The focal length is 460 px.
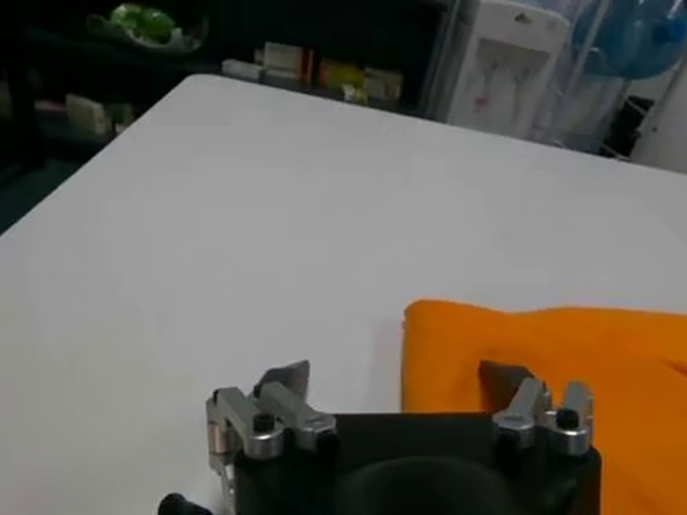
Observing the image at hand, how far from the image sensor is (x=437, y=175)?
18.28 inches

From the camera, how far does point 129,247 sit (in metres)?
0.301

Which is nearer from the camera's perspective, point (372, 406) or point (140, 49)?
point (372, 406)

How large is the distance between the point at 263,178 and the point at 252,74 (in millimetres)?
1385

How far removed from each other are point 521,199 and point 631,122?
1.623m

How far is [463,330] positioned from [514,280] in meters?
0.112

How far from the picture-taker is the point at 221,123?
1.555 ft

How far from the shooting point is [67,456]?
19.0 centimetres

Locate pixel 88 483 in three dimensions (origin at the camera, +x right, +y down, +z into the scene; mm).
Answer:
(-98, 87, 183)

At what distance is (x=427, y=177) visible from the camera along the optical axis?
0.457 metres

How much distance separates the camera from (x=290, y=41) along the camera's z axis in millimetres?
1776

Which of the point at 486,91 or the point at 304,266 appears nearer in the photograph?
the point at 304,266

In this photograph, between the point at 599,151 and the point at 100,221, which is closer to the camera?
the point at 100,221

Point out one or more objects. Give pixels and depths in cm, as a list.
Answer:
- shirt (627, 385): 25.0 cm

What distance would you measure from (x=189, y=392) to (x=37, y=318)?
0.300ft

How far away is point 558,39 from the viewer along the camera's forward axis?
1365 millimetres

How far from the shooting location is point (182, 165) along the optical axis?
1.297 ft

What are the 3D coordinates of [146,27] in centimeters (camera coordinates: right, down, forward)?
(-64.2, -75.1, 155.2)
